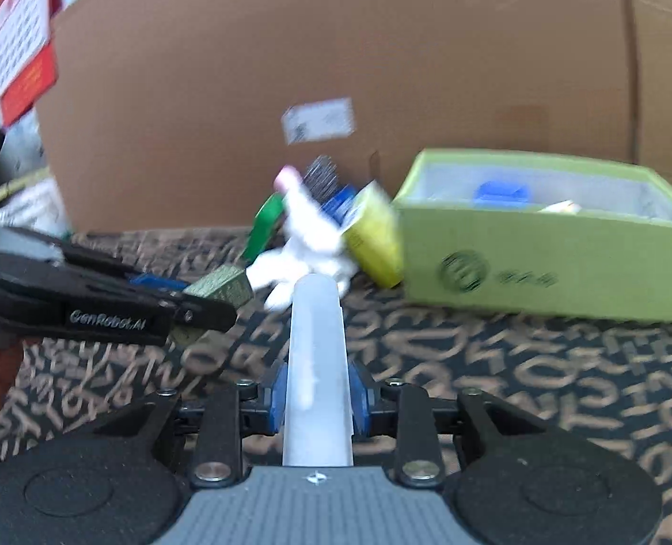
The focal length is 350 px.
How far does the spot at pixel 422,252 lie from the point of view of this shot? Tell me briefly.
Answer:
10.1 in from the camera.
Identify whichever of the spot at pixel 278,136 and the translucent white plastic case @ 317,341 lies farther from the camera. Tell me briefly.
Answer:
The spot at pixel 278,136, I'd say.
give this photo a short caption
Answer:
two grippers at a cluttered table
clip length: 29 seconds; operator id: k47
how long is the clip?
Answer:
the clip is 29 seconds long.
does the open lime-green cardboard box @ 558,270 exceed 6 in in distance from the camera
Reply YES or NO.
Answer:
YES.
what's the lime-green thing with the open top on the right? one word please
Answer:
box
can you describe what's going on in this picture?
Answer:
a black gripper with blue pads is holding a long, pale, rounded object over a dark cloth printed with tan lettering. another black gripper on the left holds a small greenish block, and an open lime-green box sits on the right. behind them there's a little pile of colorful items in front of a big sheet of brown cardboard.
